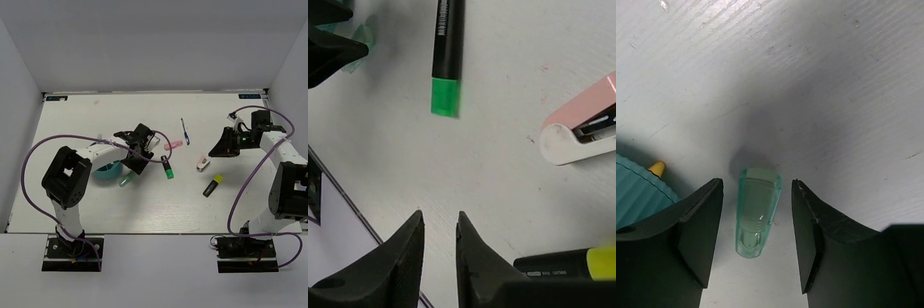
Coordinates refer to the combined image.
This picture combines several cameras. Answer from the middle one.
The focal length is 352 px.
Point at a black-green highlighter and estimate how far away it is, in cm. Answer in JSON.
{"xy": [447, 48], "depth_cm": 29.1}
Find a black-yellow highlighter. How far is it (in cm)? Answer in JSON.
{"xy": [584, 263], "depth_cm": 23.0}
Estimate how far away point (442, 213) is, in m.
0.366
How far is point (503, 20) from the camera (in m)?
0.259
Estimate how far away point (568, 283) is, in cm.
3.4
